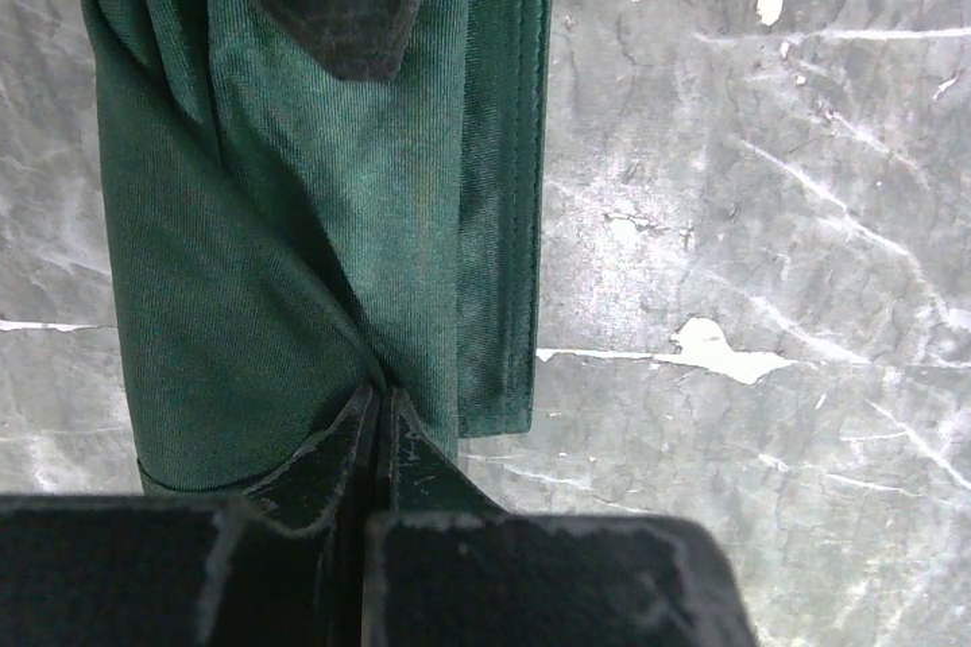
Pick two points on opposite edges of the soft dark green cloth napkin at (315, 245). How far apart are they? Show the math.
Physical size ≈ 10.2 cm
Endpoints: (109, 245), (537, 245)
Size in the image = 537 − 109 = 428 px
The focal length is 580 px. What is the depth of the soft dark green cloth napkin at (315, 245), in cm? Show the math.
Distance = focal length × physical size / size in the image = 580 × 10.2 / 428 = 13.8 cm
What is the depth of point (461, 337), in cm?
15.1
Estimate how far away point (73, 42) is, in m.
0.124
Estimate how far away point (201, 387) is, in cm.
15.0
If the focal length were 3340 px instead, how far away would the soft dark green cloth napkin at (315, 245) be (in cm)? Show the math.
Distance = focal length × physical size / size in the image = 3340 × 10.2 / 428 = 79.6 cm
